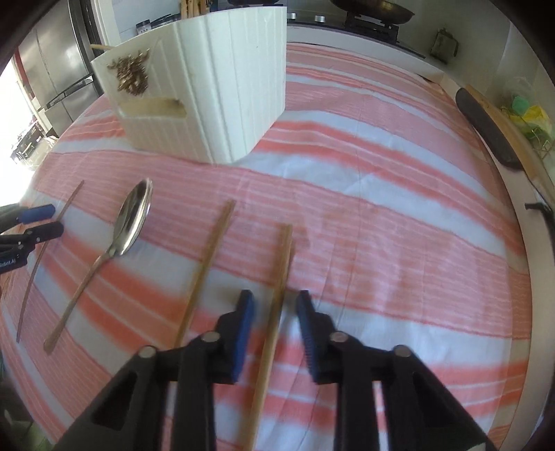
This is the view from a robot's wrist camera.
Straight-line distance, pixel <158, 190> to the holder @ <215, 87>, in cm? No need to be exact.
roughly 10 centimeters
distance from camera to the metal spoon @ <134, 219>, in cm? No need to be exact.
Maybe 13 centimeters.
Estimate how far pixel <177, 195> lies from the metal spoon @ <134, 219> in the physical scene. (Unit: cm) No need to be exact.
It's about 4 centimeters.
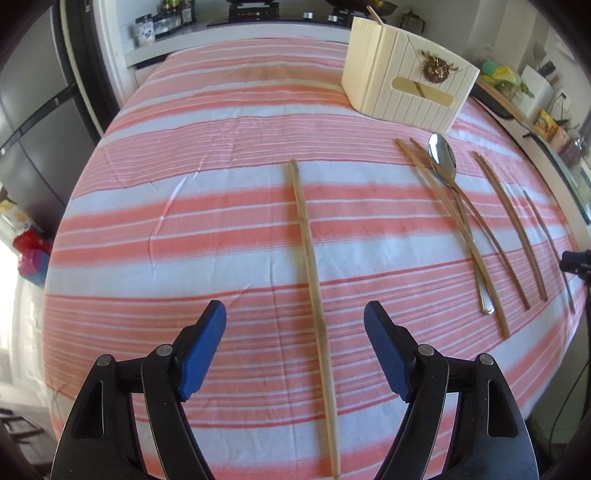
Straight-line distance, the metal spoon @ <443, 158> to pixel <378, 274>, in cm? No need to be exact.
roughly 17 centimeters
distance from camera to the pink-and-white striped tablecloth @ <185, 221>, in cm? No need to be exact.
Maybe 15 centimeters.
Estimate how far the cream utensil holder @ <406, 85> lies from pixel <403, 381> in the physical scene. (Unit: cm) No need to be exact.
It's about 29 centimeters.
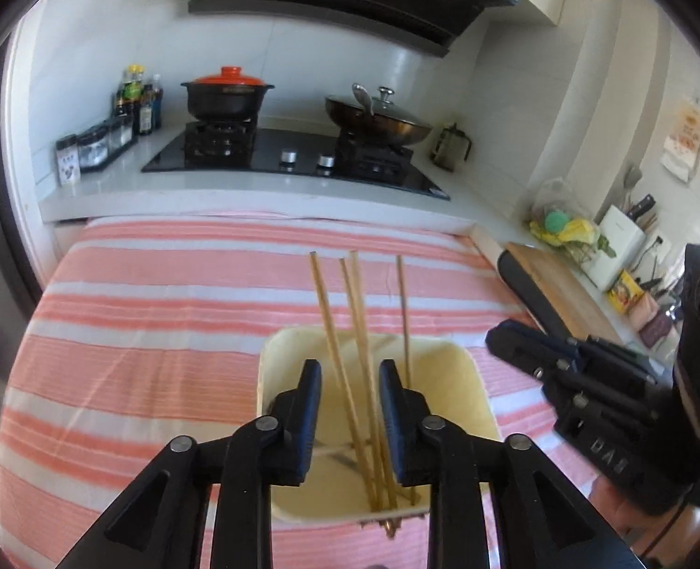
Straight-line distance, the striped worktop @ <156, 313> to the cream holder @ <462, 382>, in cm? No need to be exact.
roughly 34 centimeters
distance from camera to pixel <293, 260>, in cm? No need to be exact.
Maybe 44 centimeters.
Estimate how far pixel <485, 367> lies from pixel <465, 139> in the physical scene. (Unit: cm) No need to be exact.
It's about 90 centimeters.
